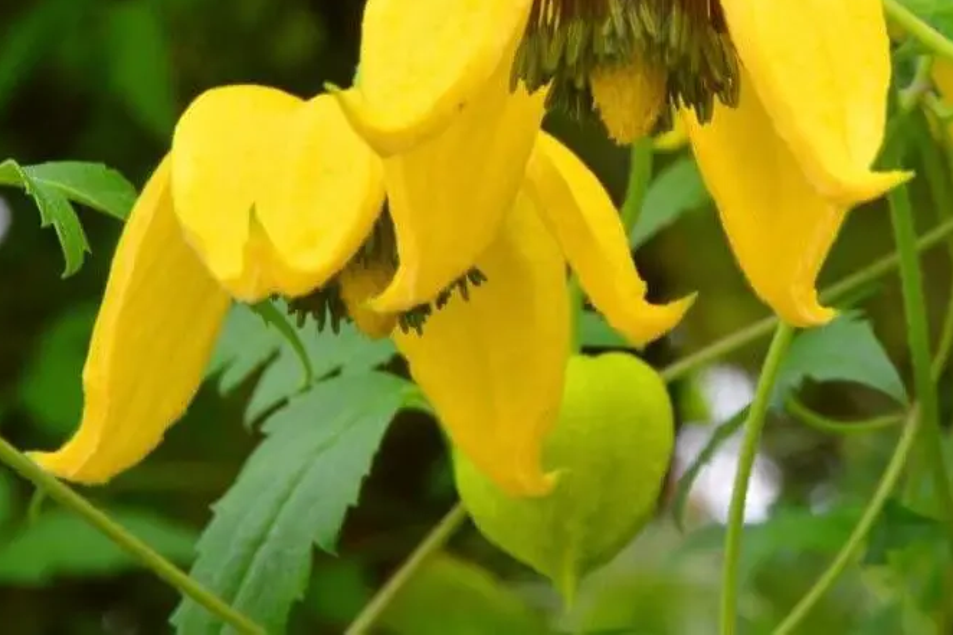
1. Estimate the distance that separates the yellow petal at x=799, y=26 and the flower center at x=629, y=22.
3 cm.
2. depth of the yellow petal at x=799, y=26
23 cm.
